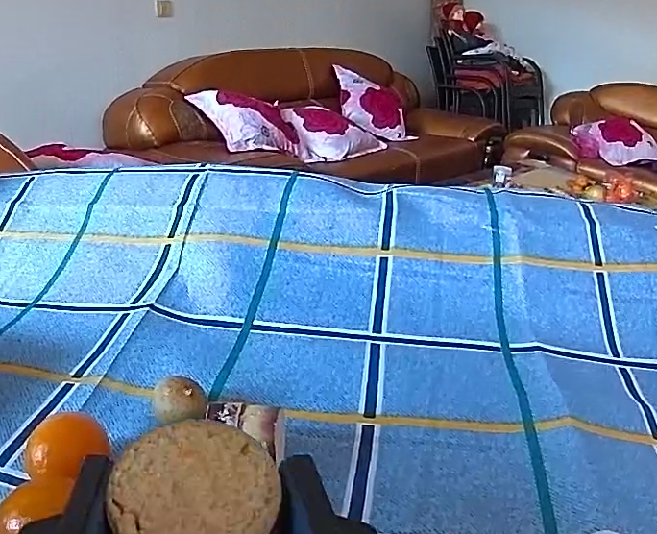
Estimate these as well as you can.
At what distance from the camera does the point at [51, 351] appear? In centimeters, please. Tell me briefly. Measured from the camera, the point at [51, 351] is 31.4 centimeters away.
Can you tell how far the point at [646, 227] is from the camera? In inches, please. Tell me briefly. Seen from the camera, the point at [646, 227] lies at a depth of 15.9 inches.
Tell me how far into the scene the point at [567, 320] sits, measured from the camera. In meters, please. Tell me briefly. The range from the camera to the point at [567, 320] is 0.364 meters.
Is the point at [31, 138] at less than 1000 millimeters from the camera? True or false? false
